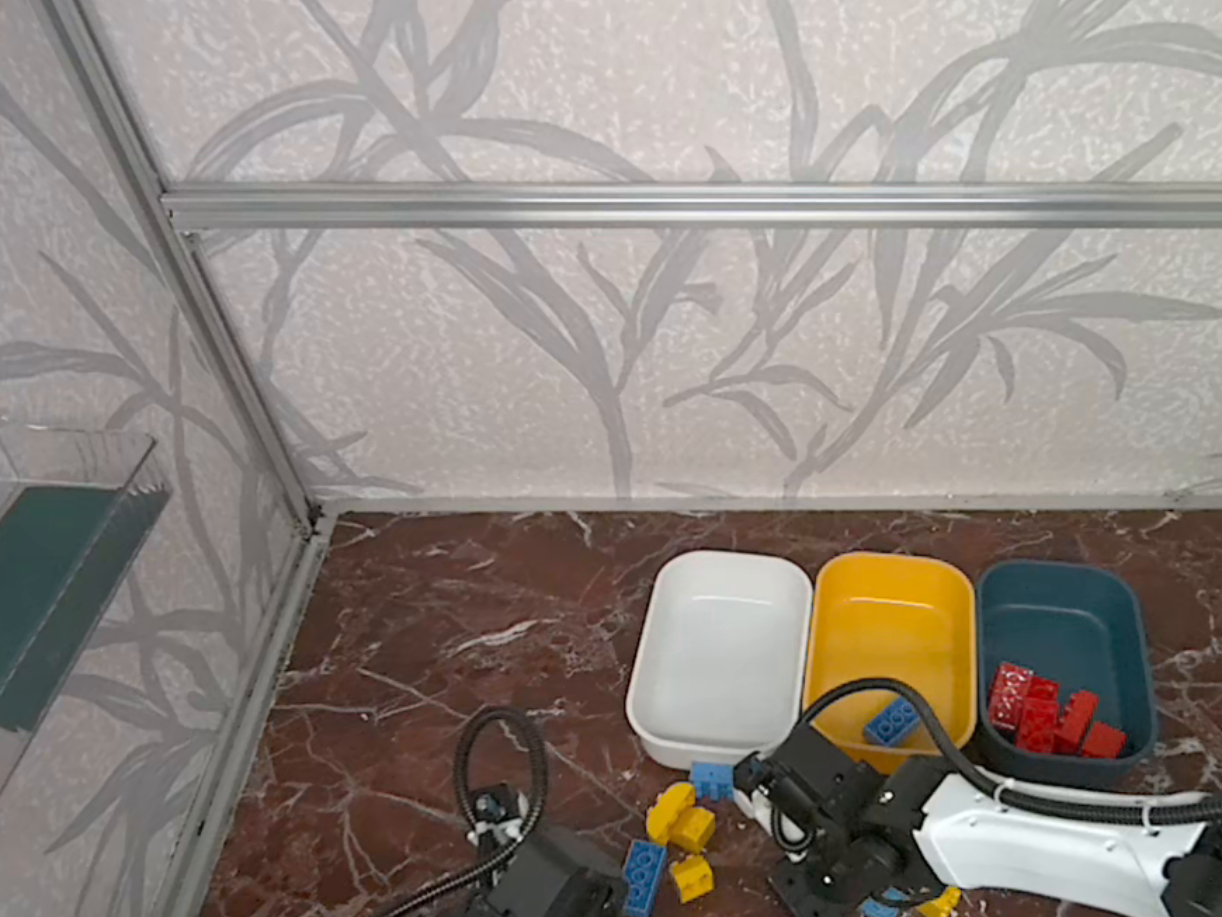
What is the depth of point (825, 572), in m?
1.082
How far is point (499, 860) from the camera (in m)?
0.626
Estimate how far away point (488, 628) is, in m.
1.125
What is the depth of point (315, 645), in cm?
110.2
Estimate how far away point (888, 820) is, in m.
0.658
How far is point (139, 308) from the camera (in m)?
0.961
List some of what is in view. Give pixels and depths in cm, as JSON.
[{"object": "yellow square brick beside curved", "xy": [693, 829], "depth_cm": 94.5}]
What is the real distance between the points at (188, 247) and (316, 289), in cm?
11.6
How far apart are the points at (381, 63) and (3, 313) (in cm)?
36.1
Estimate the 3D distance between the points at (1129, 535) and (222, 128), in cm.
101.4
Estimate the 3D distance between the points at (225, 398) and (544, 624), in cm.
41.2
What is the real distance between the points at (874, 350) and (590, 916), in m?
0.705
